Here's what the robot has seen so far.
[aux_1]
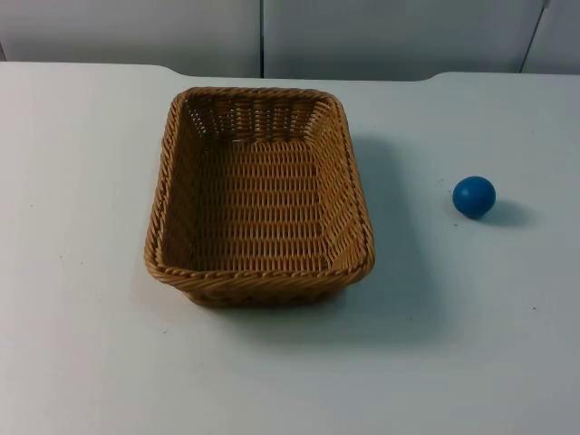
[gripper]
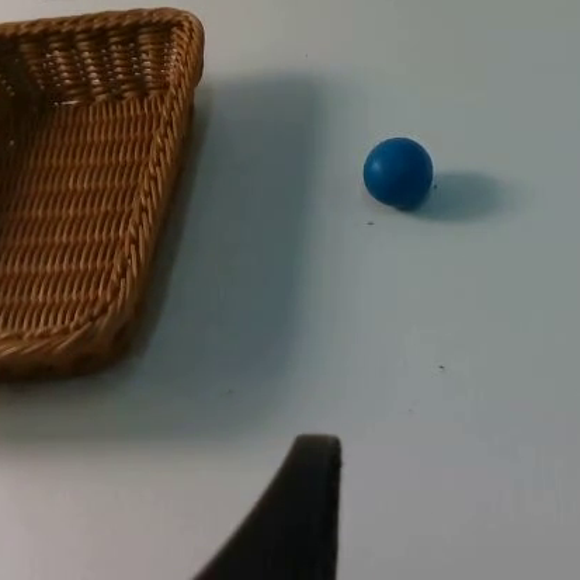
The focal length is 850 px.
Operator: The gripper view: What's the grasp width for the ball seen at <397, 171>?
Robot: ~4.4 centimeters.
